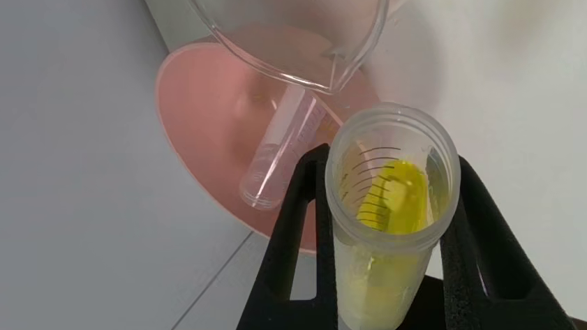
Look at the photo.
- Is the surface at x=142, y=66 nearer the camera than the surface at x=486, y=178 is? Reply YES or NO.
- NO.
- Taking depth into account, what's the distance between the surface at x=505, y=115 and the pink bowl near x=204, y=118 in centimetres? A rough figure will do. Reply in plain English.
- Roughly 19 centimeters.
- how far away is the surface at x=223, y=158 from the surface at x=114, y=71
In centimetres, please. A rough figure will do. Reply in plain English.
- They're about 10 centimeters apart.
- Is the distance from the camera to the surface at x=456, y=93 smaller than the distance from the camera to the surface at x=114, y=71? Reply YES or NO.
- YES.
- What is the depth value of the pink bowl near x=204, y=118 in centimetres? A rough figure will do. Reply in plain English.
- Estimated at 31 centimeters.
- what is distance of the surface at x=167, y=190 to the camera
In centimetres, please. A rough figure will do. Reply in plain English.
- Looks like 39 centimeters.
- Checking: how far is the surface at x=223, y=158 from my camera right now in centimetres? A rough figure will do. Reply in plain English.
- Approximately 33 centimeters.
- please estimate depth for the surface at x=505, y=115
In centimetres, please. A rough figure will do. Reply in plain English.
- Its depth is about 24 centimeters.
